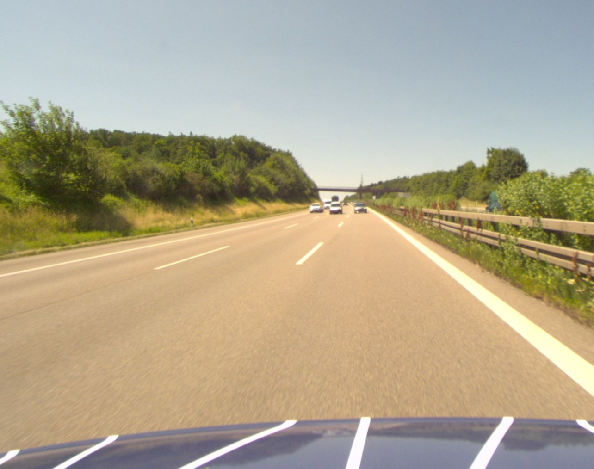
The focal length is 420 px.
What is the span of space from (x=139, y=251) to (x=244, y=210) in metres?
38.9

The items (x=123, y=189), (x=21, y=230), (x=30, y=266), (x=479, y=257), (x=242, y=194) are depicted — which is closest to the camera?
(x=479, y=257)

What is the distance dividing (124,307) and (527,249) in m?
7.53

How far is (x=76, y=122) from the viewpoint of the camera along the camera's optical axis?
28812 millimetres

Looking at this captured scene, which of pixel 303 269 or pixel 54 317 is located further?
pixel 303 269

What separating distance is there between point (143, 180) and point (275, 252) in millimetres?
26924

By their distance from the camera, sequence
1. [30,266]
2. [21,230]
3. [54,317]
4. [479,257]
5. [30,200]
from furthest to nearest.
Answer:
[30,200] → [21,230] → [30,266] → [479,257] → [54,317]

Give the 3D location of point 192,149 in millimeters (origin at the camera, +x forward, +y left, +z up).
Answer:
(54993, 12382, 10808)

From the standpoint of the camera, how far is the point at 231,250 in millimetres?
16707

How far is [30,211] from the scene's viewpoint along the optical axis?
83.1 feet

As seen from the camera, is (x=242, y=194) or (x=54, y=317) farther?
(x=242, y=194)

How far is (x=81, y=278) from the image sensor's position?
1195 centimetres

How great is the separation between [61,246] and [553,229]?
2241cm

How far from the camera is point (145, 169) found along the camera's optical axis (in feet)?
133

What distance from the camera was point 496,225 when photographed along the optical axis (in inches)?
390

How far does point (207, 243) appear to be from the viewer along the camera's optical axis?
20.5 meters

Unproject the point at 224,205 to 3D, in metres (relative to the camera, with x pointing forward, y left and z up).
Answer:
(55.71, 8.61, 3.78)

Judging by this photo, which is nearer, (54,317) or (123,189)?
(54,317)

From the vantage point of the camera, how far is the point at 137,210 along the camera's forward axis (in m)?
35.0

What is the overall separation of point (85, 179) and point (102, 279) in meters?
19.9

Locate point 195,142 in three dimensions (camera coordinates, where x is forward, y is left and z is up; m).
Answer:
(55.01, 12.10, 11.63)

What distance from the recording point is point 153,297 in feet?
28.9

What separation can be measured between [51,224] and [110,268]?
14.0 m
